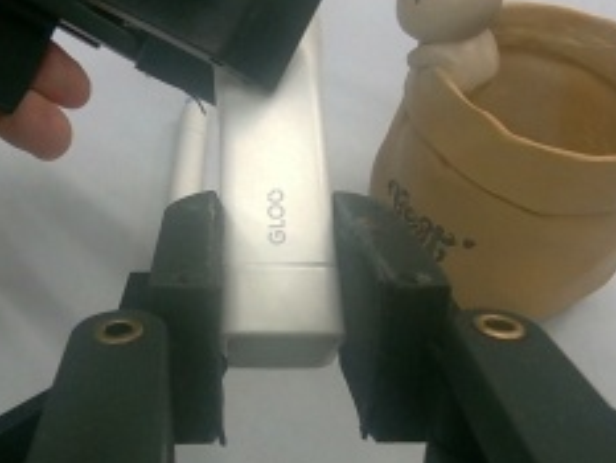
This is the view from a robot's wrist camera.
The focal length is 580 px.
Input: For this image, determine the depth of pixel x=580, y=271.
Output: 17.2 cm
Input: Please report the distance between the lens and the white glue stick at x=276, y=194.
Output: 8.8 cm
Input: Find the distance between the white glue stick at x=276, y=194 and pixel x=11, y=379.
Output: 13.3 cm
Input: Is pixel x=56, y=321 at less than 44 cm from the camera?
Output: yep
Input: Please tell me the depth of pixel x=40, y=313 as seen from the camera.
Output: 18.9 cm
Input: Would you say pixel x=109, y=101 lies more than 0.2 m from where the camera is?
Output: yep
